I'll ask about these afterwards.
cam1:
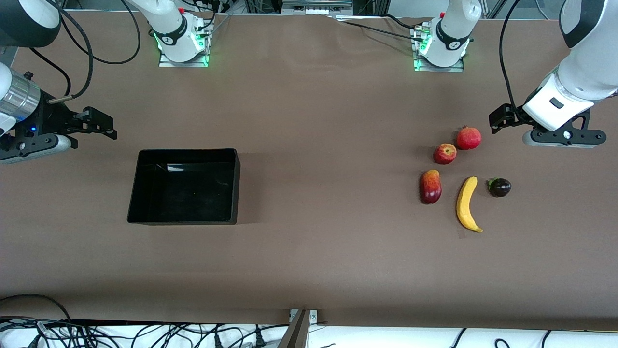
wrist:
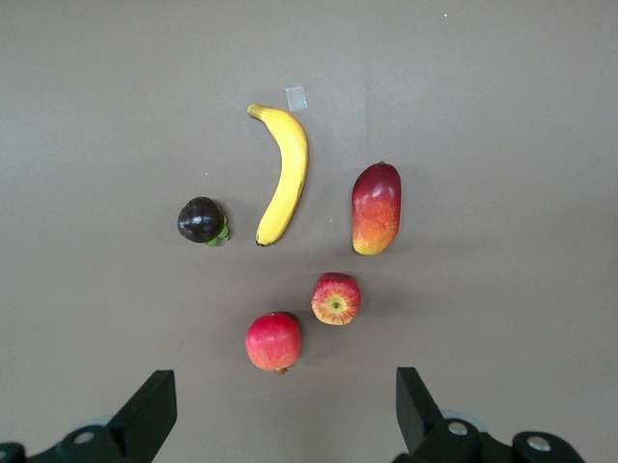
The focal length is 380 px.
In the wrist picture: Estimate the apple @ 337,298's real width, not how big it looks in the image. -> 6.4 centimetres
